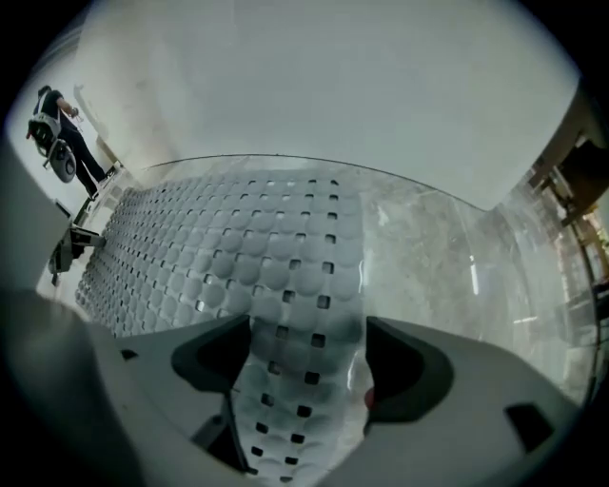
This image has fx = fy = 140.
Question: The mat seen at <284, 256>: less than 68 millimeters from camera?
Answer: No.

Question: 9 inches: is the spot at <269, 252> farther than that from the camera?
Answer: No.

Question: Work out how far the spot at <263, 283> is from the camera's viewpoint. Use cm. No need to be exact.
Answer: I'd estimate 10 centimeters.

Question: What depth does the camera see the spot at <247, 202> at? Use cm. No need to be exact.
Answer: Looks like 13 centimeters.

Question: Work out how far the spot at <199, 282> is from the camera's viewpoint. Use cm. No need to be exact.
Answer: The spot at <199, 282> sits about 11 centimeters away.

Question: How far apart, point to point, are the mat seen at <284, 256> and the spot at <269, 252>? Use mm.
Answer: The distance is about 13 millimeters.

